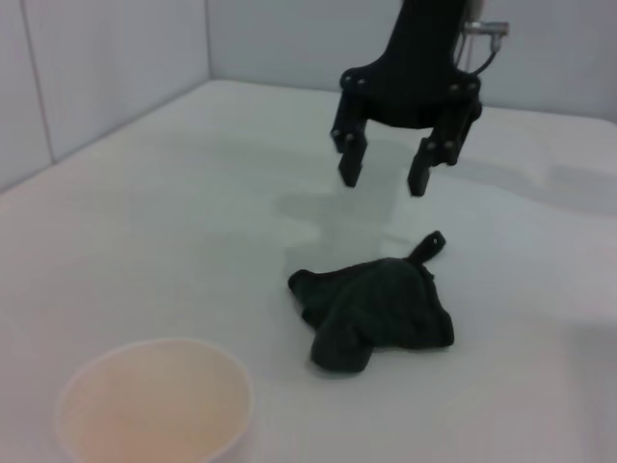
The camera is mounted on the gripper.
closer: the point at (67, 311) or the point at (442, 206):
the point at (67, 311)
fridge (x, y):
can't see any fridge
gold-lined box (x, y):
not in the image
viewer distance to the table at (384, 178):
61.0 cm
